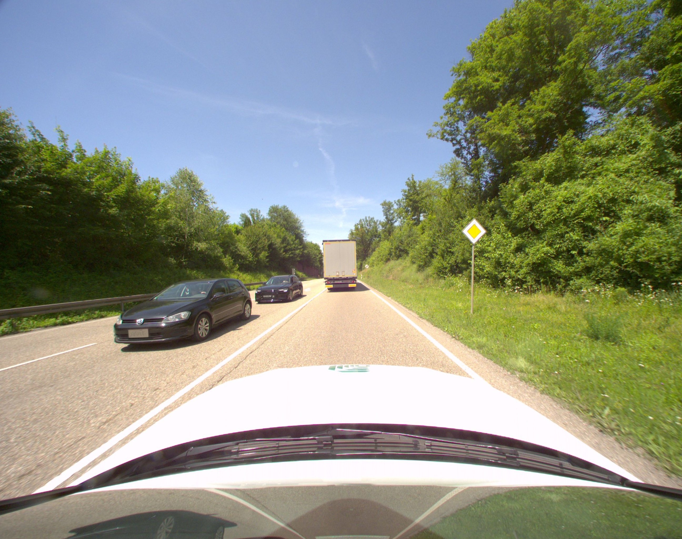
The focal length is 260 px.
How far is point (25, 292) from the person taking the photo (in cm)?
1051

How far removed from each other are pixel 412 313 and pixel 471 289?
222 inches

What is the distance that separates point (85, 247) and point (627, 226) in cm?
2312

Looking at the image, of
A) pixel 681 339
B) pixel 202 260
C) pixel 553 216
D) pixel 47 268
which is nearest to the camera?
pixel 681 339

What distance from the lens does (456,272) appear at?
17082 millimetres

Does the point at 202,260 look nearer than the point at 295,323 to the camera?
No

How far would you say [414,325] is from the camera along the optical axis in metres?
6.57

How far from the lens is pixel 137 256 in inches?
705

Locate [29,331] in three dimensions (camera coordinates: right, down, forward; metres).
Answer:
(-10.69, 2.11, 8.61)

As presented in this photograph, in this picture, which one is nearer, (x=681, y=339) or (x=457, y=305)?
(x=681, y=339)

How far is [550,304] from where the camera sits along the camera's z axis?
24.7 ft

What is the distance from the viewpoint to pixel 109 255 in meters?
15.3

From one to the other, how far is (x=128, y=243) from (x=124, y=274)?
2104 mm

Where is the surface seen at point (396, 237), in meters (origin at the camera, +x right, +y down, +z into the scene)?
(6.32, -3.82, 32.07)

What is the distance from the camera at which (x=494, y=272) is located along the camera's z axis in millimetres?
11413

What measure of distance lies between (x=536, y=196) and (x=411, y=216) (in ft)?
99.3

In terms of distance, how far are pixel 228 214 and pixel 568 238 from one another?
35.4 metres

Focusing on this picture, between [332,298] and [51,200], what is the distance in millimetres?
14300

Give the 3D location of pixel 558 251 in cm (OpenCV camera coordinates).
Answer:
(841, -63, 1007)

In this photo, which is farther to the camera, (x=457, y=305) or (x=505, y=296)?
(x=505, y=296)

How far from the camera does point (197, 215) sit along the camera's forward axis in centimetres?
2471

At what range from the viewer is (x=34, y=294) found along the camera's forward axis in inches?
426

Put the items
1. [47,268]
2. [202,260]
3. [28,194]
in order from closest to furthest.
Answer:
[28,194]
[47,268]
[202,260]
